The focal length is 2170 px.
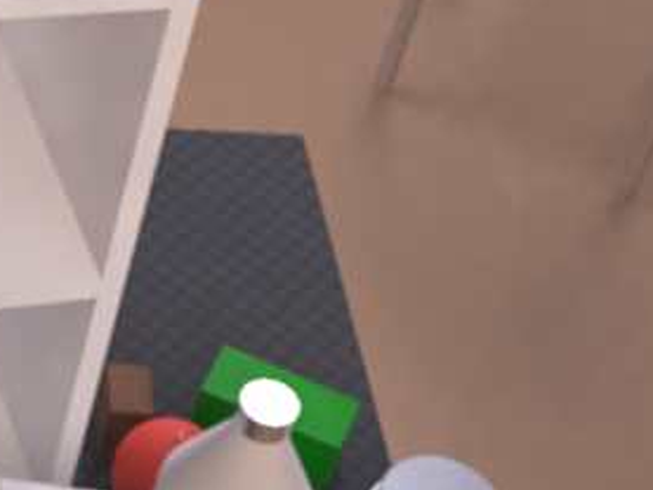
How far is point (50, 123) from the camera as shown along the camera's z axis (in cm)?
132.5

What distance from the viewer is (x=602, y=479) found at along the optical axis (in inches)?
109.20

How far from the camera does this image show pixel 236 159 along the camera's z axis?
5.696 feet

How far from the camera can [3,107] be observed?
1355 millimetres

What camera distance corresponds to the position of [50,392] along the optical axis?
1.376 metres

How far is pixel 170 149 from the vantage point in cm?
172.5

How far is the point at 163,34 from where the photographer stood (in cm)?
114.3
